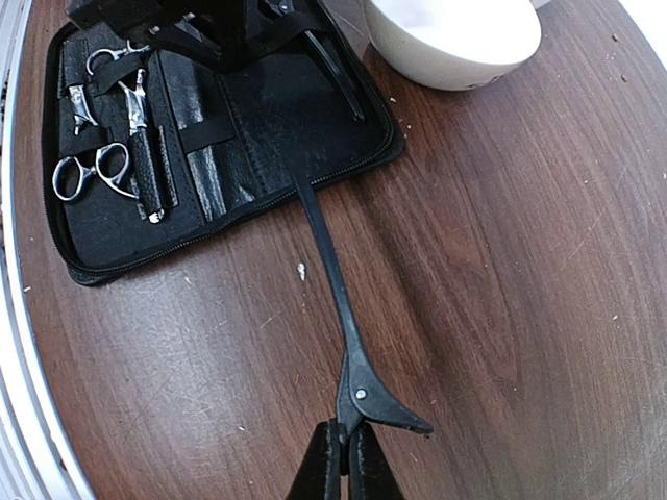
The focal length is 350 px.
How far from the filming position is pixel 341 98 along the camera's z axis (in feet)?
0.68

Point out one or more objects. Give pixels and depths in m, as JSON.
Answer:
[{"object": "open black case", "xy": [250, 125], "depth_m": 0.194}, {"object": "brown table", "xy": [500, 260], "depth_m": 0.204}]

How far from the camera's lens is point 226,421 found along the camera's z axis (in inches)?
6.74

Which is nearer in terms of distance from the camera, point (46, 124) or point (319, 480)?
point (319, 480)

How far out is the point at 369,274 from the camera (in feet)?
0.64

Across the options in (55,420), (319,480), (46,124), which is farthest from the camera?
(46,124)

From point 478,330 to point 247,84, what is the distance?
206mm

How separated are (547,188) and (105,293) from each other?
0.30 metres

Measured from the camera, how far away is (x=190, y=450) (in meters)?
0.17

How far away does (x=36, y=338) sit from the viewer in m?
0.16

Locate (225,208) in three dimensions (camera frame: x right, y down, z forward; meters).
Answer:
(-0.062, -0.021, 0.186)

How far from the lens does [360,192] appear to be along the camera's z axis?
0.20 metres

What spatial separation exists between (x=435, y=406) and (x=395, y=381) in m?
0.03

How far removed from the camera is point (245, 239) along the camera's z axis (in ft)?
0.62

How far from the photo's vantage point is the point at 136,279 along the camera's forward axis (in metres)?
0.18

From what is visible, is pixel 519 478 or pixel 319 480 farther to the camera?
pixel 519 478

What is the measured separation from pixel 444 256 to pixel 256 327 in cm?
11.3

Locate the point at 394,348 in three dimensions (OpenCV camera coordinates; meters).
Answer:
(0.031, 0.055, 0.188)
